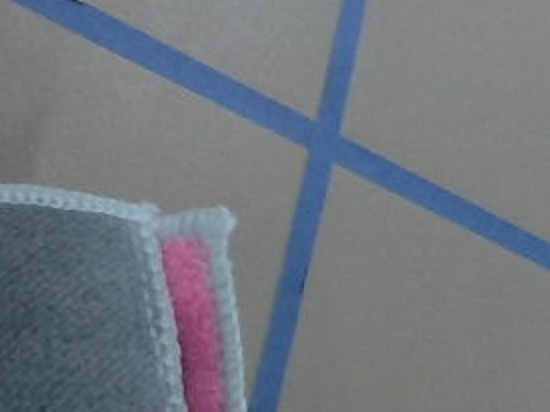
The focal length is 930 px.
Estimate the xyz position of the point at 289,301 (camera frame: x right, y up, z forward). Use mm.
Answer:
(4, -29, 286)

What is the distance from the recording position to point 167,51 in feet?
0.90

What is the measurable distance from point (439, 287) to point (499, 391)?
0.143ft

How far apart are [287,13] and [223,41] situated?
2.8 centimetres

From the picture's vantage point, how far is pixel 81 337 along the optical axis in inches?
6.93

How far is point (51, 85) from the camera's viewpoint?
0.25 meters

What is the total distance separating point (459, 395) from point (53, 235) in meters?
0.18

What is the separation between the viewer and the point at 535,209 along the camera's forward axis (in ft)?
1.18

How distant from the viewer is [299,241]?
0.29 metres

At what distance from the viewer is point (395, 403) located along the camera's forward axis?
303mm

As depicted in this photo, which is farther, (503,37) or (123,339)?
(503,37)

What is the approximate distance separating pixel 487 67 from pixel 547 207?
5.7cm

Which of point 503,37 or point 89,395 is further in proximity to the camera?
point 503,37

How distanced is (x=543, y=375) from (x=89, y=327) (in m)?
0.22

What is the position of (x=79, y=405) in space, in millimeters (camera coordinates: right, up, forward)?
(-37, -38, 172)

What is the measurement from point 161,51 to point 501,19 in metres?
0.15

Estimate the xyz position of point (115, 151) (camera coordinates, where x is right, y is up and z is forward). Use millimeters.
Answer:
(-45, 16, 259)

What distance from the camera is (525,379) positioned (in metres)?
0.34

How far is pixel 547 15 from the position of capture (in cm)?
38.2

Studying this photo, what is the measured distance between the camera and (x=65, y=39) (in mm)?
256
